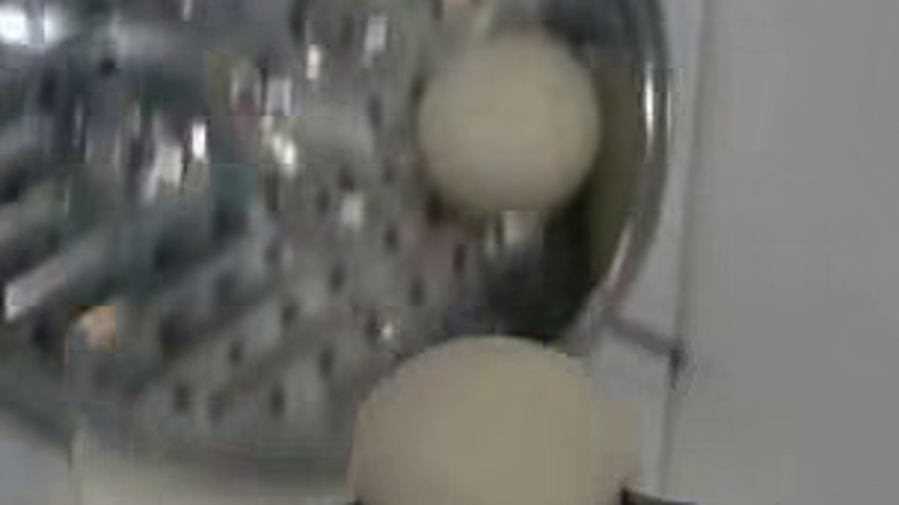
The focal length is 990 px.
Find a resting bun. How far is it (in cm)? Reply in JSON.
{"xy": [508, 117], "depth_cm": 39.0}
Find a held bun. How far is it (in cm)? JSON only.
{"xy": [485, 432], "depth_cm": 22.9}
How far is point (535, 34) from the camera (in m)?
0.410
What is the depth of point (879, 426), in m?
0.503
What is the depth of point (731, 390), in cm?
60.5
